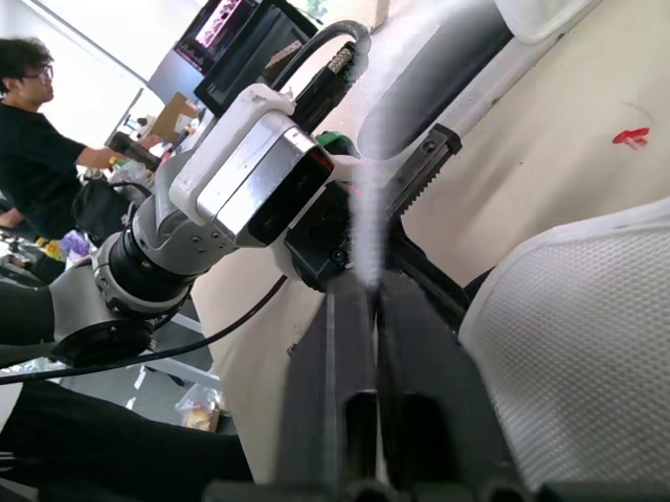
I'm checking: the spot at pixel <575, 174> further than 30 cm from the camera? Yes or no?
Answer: no
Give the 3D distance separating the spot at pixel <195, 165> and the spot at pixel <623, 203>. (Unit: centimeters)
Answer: about 16.6 cm
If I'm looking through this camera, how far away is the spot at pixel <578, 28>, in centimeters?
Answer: about 22.8 cm
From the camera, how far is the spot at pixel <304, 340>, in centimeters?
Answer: about 7.4 cm
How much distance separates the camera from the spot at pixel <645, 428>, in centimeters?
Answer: about 8.8 cm
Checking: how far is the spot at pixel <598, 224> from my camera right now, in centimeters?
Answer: about 11.2 cm
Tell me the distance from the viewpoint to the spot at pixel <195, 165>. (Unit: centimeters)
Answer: about 13.4 cm
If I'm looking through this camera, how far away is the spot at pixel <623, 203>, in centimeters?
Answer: about 16.4 cm
